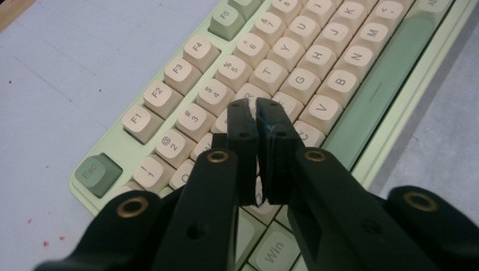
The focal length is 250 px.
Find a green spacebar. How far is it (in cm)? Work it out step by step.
Position in the image: (351, 132)
Opposite edges: (366, 79), (393, 97)
Apparent size = sqrt((393 - 366)^2 + (97 - 79)^2) = 32 px
True size: about 1.6 cm
Distance = focal length * true size / apparent size = 250 * 1.6 / 32 = 12.5 cm
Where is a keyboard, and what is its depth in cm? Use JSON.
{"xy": [340, 58], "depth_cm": 14.1}
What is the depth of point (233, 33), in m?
0.159
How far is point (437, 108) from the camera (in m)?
0.146
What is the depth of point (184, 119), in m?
0.137
